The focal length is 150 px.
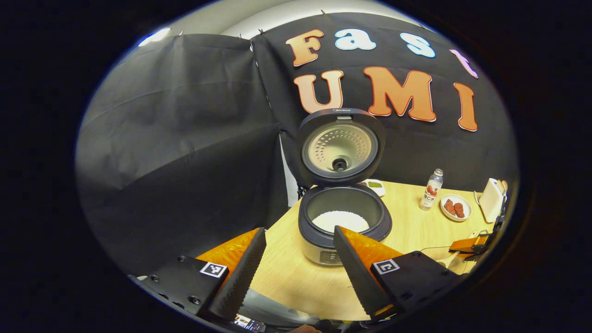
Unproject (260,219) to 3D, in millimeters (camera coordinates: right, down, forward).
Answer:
(-281, 446, 1071)

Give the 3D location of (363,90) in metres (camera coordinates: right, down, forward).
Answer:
(0.347, -0.463, 0.606)

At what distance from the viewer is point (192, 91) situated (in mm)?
503

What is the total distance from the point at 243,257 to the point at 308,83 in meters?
0.99

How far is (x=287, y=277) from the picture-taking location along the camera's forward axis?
0.29m

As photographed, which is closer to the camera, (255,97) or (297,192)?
(255,97)

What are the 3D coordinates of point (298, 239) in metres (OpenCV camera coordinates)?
(0.006, 0.260, 0.434)

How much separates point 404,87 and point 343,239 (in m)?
0.78

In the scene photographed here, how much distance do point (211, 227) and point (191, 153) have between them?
1.503 ft

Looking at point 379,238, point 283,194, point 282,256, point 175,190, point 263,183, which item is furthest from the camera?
point 283,194

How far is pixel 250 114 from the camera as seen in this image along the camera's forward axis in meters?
0.86

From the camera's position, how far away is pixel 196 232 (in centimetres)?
57.5

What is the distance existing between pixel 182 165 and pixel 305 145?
1.765 feet

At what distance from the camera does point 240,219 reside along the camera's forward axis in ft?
2.83

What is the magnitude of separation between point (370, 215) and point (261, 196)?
32.52 inches

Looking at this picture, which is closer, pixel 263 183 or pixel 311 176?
pixel 311 176

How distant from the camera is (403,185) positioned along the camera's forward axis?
24.64 inches

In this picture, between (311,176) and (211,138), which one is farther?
(211,138)

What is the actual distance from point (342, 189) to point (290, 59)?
1.01 metres

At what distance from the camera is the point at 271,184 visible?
1.13m

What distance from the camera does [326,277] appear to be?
27.8 cm

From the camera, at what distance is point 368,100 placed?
0.61m

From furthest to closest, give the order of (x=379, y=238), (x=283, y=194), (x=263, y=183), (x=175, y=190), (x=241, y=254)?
(x=283, y=194) > (x=263, y=183) > (x=175, y=190) > (x=379, y=238) > (x=241, y=254)
